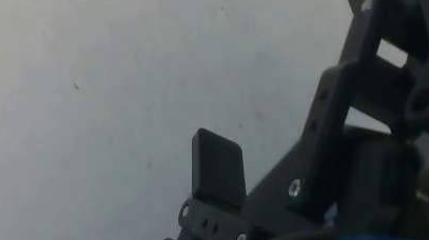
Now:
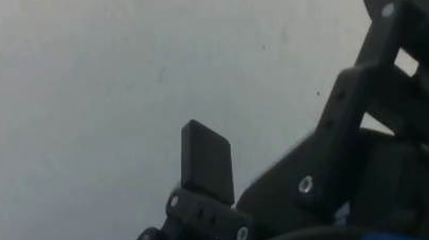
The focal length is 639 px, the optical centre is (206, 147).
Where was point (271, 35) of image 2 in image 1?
[245, 114]
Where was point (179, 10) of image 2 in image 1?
[151, 106]
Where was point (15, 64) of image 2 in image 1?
[15, 175]
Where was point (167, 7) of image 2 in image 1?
[139, 106]
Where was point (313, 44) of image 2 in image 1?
[289, 116]
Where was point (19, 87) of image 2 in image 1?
[24, 194]
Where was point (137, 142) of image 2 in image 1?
[144, 226]
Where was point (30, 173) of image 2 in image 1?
out of view
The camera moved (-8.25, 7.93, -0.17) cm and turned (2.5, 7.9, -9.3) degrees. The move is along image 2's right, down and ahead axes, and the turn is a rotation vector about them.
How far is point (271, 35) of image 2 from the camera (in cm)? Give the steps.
In image 1: (245, 114)
Lens distortion: small
Corrected for the turn = (245, 114) rotated by (-2.5, -7.9, 9.3) degrees = (160, 141)
Shift in x = 160 - 271 = -111 px
Pixels from centre = 160 - 206 = -46 px
Depth = (focal length * move right - pixels from centre * move ahead) / shift = (639 * (-8.25) - (-46) * (-0.17)) / (-111) = (-5271.75 - 7.82) / (-111) = -5279.57 / (-111) = 47.6 cm
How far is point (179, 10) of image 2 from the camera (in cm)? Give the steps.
In image 1: (151, 106)
Lens distortion: small
Corrected for the turn = (151, 106) rotated by (-2.5, -7.9, 9.3) degrees = (66, 118)
Shift in x = 66 - 179 = -113 px
Pixels from centre = 66 - 206 = -140 px
Depth = (focal length * move right - pixels from centre * move ahead) / shift = (639 * (-8.25) - (-140) * (-0.17)) / (-113) = (-5271.75 - 23.8) / (-113) = -5295.55 / (-113) = 46.9 cm
